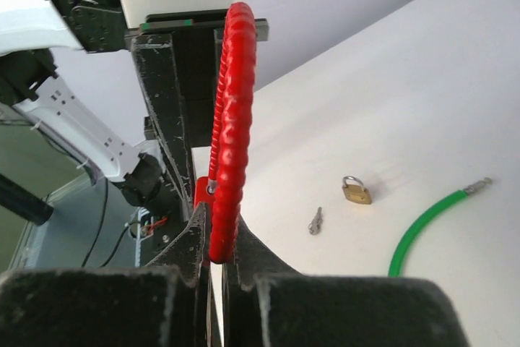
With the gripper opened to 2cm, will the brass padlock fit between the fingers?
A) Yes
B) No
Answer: B)
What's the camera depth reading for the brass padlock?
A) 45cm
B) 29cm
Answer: A)
